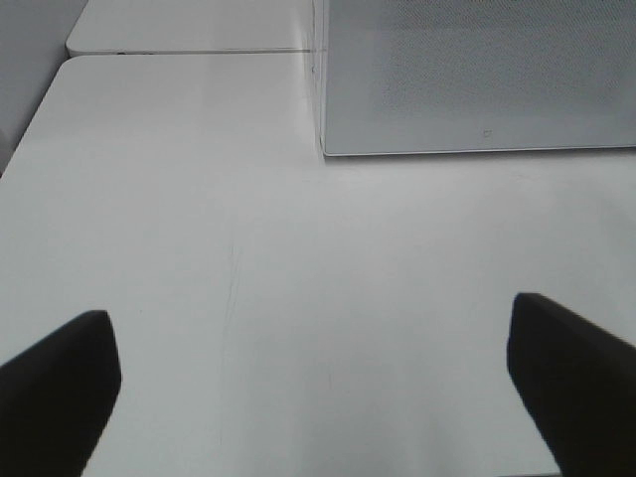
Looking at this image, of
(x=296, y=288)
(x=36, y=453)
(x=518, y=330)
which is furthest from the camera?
(x=296, y=288)

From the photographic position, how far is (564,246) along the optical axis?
18.63 inches

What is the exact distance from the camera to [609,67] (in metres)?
0.48

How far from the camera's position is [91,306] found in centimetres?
42.6

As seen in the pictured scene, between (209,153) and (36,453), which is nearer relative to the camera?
(36,453)

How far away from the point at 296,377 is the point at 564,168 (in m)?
0.38

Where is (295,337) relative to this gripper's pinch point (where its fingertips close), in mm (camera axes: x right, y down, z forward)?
(-17, 69, 287)

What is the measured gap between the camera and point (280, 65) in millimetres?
678

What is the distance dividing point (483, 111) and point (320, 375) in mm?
313

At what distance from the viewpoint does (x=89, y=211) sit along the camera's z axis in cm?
49.8

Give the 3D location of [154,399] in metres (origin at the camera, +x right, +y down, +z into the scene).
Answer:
(-0.122, 0.138, 0.373)

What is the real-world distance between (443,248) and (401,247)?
0.04 metres

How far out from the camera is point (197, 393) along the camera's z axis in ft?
1.24

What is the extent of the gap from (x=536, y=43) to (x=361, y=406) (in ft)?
1.17

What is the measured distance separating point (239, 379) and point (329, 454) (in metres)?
0.09

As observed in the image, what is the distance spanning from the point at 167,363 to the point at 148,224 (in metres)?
0.15

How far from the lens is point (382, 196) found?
51.5 cm

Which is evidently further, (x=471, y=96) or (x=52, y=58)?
(x=52, y=58)

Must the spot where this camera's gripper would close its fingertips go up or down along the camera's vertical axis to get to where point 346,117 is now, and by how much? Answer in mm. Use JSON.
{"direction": "up", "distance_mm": 133}

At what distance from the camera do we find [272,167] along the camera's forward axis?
543 mm

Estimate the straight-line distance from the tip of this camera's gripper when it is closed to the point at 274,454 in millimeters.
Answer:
267

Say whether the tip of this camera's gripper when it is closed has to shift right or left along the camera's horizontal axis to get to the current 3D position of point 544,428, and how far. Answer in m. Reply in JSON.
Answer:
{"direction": "right", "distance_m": 0.050}

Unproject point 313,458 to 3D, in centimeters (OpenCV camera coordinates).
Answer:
(-0.2, 17.0, 34.7)

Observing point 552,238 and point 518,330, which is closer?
point 518,330

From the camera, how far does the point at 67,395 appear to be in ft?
0.32

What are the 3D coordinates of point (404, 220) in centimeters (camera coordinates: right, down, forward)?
(9.0, 0.3, 49.4)

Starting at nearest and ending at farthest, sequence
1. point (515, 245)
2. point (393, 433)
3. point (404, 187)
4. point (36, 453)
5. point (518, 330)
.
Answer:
point (36, 453), point (518, 330), point (393, 433), point (515, 245), point (404, 187)
